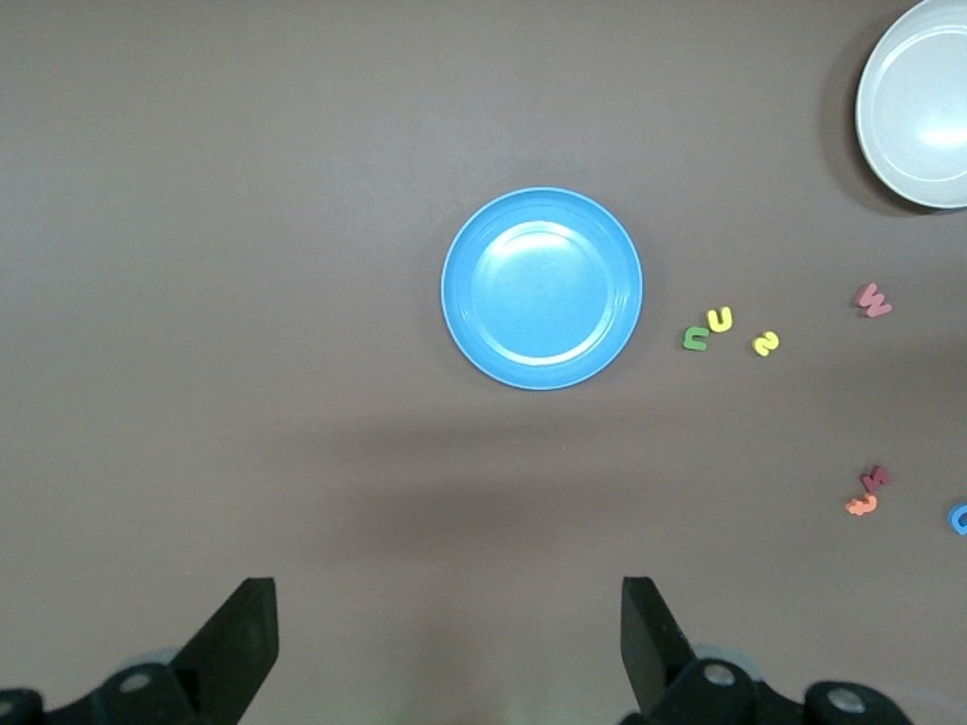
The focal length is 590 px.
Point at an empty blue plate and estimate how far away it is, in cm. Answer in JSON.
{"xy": [543, 289], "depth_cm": 59.1}
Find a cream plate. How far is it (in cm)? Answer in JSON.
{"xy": [914, 106], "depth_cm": 56.7}
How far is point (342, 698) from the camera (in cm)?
66.7
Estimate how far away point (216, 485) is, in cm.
62.5
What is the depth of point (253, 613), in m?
0.136
